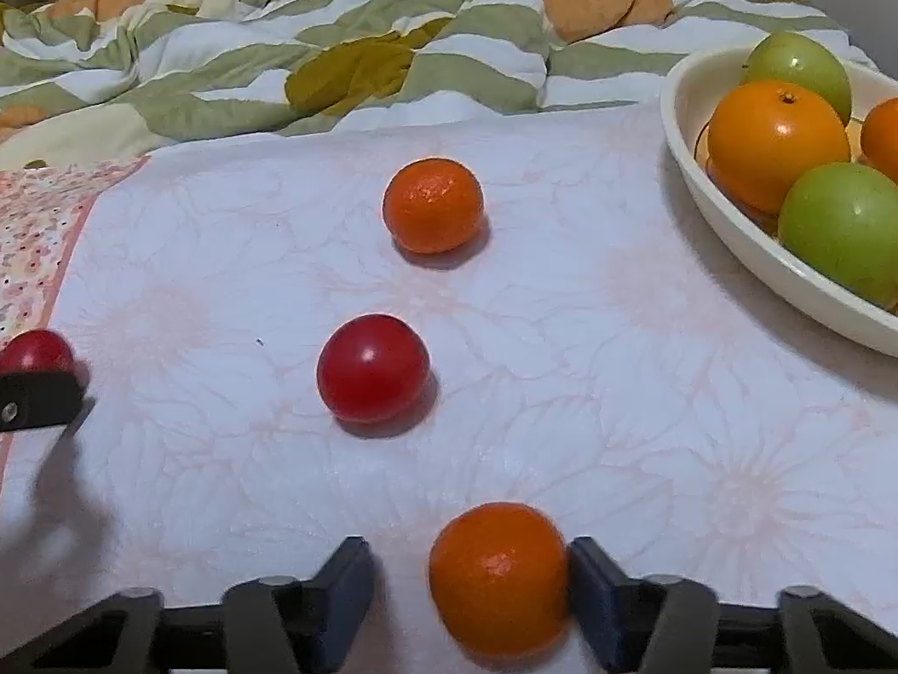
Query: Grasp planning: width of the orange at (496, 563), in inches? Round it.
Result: 1 in
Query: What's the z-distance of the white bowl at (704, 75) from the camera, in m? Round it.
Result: 0.25 m
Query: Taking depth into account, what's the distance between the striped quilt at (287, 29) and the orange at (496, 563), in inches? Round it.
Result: 32 in
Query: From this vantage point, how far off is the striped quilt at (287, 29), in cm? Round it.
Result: 71 cm
